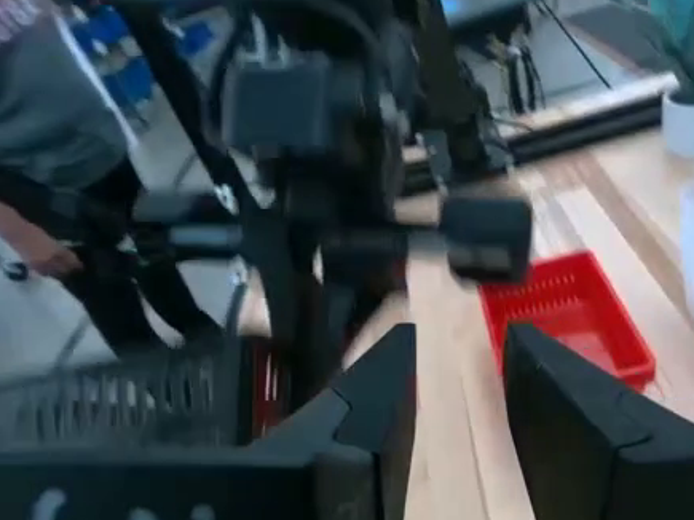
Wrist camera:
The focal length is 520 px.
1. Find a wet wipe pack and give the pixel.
I don't see any wet wipe pack in this image.
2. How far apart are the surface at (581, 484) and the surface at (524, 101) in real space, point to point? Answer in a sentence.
The vector from the surface at (581, 484) to the surface at (524, 101) has a length of 67.5 in.
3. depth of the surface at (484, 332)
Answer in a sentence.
In this image, the depth of the surface at (484, 332) is roughly 21.2 in.
